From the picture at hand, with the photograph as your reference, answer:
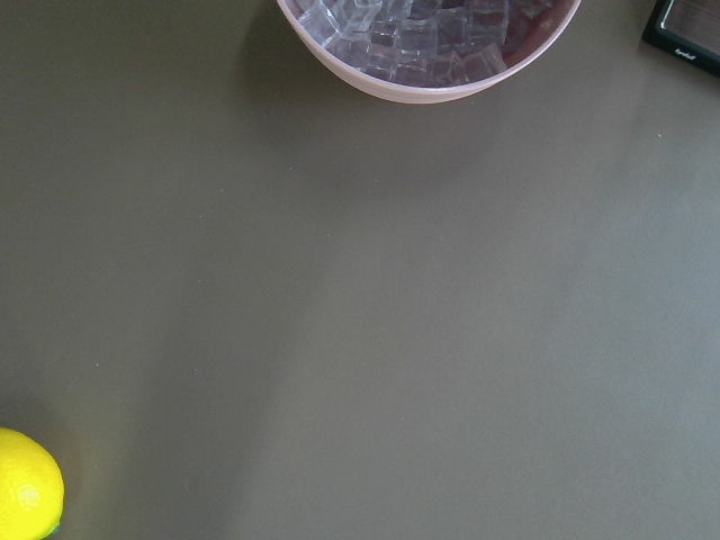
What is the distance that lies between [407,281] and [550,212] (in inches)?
4.76

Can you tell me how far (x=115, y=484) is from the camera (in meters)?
0.375

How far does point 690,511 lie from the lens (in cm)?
38.7

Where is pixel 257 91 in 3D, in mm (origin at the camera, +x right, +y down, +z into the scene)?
(-78, -133, 391)

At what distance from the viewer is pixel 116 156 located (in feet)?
1.265

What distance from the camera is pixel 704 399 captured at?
1.284 ft

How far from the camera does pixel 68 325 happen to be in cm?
37.9

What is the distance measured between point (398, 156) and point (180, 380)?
231 millimetres

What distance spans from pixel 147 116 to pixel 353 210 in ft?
0.554

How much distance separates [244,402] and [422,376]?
0.132 meters

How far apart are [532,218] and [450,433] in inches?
6.78

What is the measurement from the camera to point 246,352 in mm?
383

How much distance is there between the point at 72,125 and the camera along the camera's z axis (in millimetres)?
385

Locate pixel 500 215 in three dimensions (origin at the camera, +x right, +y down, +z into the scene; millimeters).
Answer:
(105, -40, 393)

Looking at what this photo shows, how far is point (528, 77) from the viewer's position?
39.9 cm

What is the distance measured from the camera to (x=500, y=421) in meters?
0.386

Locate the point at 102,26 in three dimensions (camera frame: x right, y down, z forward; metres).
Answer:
(-0.194, -0.182, 0.390)

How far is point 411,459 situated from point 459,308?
117mm
